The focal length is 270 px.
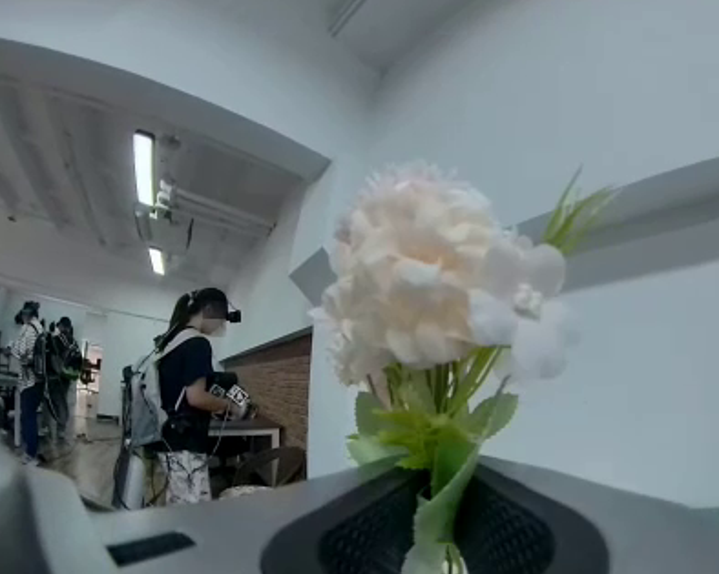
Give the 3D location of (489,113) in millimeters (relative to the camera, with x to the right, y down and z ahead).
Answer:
(390, -587, 769)

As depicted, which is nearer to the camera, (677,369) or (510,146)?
(677,369)

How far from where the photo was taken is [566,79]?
21.40 inches

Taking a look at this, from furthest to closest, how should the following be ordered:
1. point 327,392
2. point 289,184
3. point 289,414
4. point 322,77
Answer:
point 289,184, point 289,414, point 322,77, point 327,392

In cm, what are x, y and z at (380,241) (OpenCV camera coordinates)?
(0.7, -1.5, 9.3)

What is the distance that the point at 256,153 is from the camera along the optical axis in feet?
4.627

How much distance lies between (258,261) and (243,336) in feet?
3.205

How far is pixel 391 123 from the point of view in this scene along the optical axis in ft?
4.442

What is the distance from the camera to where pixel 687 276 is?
32.6 centimetres

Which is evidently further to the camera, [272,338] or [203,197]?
[203,197]

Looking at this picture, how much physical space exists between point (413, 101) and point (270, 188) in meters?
2.479

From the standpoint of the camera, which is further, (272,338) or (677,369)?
(272,338)

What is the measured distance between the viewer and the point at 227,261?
205.81 inches

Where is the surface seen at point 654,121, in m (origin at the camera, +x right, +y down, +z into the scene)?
(0.584, -0.393, 0.331)

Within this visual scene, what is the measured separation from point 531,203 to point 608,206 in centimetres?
18.3

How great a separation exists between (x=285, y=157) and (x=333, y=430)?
1.316 m

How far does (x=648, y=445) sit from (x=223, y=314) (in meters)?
1.877

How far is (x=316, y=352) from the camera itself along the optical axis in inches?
52.47

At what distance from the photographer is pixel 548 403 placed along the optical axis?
21.17 inches

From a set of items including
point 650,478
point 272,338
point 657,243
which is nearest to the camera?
point 650,478

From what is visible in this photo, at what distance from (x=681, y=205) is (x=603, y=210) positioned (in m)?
0.206

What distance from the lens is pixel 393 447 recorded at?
9.4cm

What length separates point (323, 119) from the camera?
1415 mm
